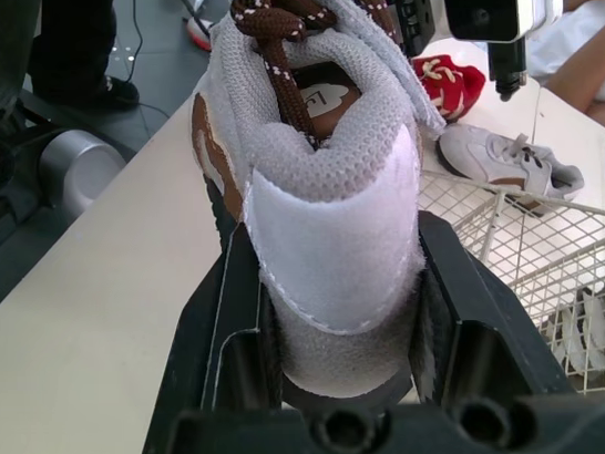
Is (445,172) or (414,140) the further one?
(445,172)

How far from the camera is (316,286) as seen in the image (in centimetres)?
6.4

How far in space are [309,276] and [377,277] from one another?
0.033 feet

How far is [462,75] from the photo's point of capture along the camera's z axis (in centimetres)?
50.6

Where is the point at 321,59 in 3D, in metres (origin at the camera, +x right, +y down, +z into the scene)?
(0.004, -0.033, 0.082)

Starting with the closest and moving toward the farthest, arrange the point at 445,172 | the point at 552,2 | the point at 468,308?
the point at 468,308
the point at 552,2
the point at 445,172

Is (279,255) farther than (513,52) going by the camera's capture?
No

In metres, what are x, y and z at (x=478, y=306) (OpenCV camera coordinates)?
(0.026, 0.012, 0.063)

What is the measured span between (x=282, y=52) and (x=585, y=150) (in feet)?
2.31

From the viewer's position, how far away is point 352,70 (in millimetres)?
78

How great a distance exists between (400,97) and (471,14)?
15.8 centimetres

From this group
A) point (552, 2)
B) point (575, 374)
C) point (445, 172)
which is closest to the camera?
point (552, 2)

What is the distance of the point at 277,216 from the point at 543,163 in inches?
19.50

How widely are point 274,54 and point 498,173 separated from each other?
460mm

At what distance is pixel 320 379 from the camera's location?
0.07 meters

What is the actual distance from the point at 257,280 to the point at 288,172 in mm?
20

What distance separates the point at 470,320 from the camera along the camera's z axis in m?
0.06

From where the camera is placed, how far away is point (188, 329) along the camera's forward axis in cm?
6.4

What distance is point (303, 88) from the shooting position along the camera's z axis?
3.31 inches

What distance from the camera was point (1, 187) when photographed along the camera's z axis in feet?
1.16

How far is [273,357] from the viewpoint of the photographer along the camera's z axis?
69 millimetres

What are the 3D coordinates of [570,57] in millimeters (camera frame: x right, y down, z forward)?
(523, -332, 820)

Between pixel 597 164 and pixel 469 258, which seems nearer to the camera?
pixel 469 258
